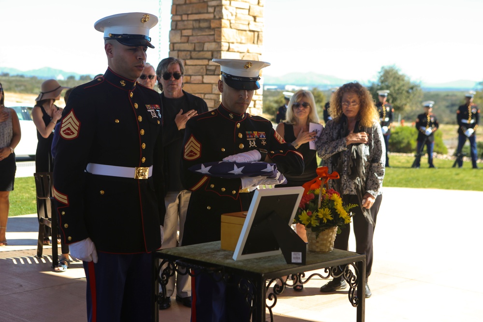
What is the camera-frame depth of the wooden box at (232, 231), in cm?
310.0
